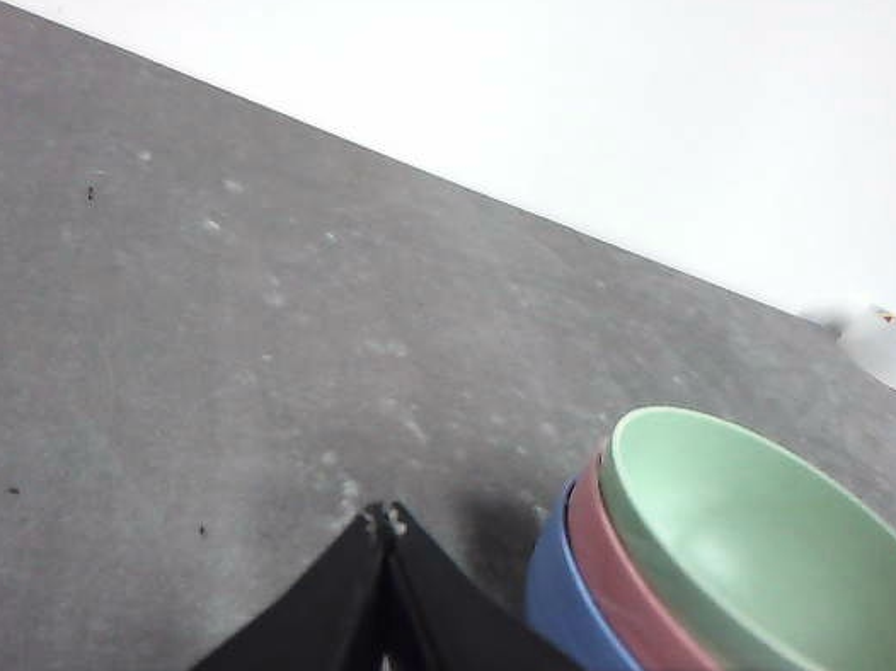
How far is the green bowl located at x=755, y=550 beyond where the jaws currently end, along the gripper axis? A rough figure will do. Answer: 206 millimeters.
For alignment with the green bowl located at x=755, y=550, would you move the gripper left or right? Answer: Right.
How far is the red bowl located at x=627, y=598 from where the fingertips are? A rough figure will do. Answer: 168 millimeters.
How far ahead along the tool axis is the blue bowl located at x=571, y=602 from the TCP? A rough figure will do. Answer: 130 millimeters.
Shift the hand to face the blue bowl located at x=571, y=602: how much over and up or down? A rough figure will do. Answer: 71 millimeters right, 113 millimeters down.
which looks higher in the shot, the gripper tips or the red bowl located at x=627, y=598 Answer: The gripper tips.
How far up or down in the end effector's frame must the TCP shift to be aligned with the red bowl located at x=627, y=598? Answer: 96 millimeters down.
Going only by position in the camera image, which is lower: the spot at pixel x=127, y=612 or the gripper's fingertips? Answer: The spot at pixel x=127, y=612.
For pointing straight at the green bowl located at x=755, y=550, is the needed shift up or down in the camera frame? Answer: Down.
